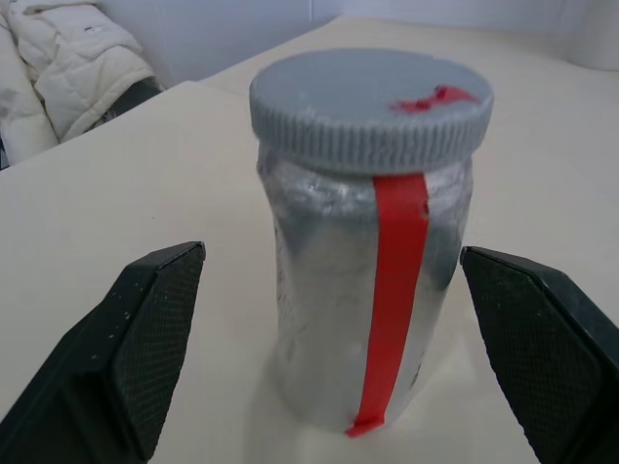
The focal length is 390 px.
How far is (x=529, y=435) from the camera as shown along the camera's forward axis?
73mm

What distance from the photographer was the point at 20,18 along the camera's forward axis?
76.2 cm

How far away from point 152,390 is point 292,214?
0.042 m

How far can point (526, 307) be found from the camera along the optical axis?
74 mm

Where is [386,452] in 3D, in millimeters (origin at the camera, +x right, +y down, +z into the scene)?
(24, 71, 122)

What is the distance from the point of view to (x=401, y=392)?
127mm

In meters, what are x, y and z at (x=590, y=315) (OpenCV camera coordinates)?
(0.048, 0.014, 0.065)

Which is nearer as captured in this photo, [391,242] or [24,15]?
[391,242]

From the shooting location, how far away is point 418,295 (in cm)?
9.1

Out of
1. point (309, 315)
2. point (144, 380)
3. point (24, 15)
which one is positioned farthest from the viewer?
point (24, 15)

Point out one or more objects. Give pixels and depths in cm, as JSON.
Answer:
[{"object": "jar", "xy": [372, 262], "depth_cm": 7.9}]

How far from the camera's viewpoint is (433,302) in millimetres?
99

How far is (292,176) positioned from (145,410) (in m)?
0.050

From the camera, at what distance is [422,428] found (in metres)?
0.127

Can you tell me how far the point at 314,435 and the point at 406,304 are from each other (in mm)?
66

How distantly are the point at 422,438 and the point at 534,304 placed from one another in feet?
0.250

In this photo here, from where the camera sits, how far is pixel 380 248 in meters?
0.077

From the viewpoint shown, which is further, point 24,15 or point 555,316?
point 24,15
